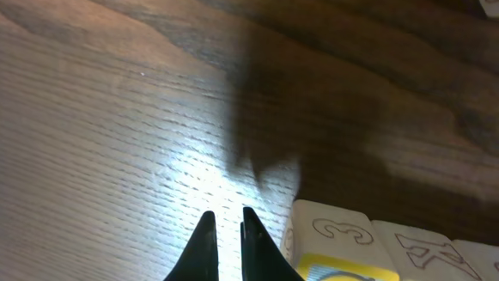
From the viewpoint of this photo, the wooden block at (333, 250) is 8.5 cm away.
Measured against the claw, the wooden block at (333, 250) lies right.
